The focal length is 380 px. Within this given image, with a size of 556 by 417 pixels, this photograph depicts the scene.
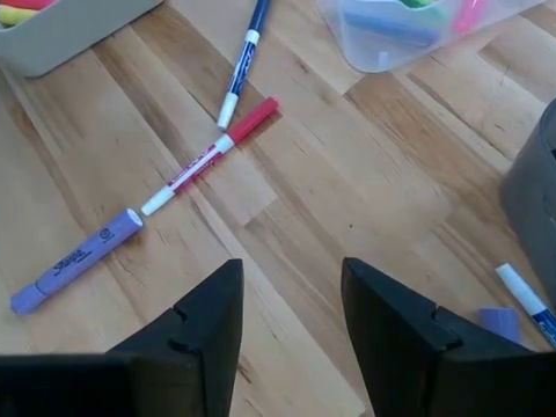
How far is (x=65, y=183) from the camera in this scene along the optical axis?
0.319 m

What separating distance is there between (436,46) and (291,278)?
0.204 metres

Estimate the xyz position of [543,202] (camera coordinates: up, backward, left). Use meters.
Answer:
(0.003, -0.194, -0.133)

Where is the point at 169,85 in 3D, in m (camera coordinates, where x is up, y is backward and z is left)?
(0.109, -0.327, 0.096)

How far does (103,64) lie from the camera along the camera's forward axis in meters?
0.348

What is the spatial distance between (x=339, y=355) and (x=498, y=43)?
0.249 metres

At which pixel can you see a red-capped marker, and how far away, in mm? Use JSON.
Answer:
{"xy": [213, 153], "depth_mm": 291}

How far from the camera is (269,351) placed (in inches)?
9.86

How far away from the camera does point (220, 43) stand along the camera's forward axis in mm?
328

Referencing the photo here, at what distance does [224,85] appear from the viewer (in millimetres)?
316

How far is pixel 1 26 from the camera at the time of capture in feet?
1.249

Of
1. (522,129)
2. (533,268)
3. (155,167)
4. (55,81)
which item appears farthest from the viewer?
(55,81)

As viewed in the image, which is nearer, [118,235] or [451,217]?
[451,217]

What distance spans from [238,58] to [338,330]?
0.745ft

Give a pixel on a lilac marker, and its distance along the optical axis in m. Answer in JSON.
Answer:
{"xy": [73, 276], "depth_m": 0.282}

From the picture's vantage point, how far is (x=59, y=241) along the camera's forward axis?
30.4cm

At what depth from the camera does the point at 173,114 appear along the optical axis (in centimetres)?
31.7

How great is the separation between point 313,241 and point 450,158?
0.361 ft
